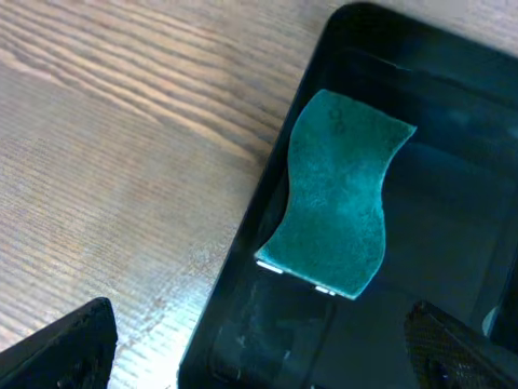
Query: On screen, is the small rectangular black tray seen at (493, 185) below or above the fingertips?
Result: In the shot, the small rectangular black tray seen at (493, 185) is above the fingertips.
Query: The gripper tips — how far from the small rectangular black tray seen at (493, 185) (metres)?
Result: That's about 0.219 m.
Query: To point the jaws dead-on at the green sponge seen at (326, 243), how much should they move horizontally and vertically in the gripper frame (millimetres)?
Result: Shift 40 mm right and 46 mm down.
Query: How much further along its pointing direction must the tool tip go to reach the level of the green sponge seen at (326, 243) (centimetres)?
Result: About 10.4 cm, forward only.
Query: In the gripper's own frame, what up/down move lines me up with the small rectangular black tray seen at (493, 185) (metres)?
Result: Move 0.027 m down.
